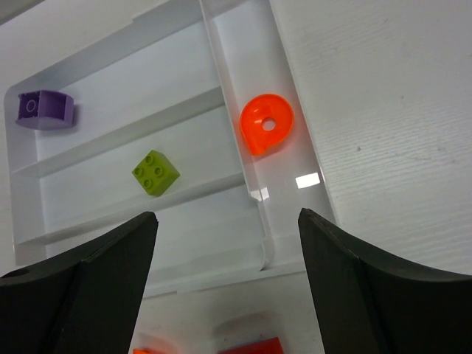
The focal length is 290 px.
1. Suppose I rotate this shot 90° clockwise to make it portrait. Will the purple brick @ (45, 110) sit lower or higher in the frame than the lime green brick @ (155, 172)?
higher
2. After turning the picture upside down, would the lime green brick @ (155, 172) end up nearer the top edge than the bright orange round lego @ (269, 107)?
yes
3. With image rows numbered from the top starting at zero, is the row number of the purple brick @ (45, 110) smaller than that of the lime green brick @ (155, 172)?
yes
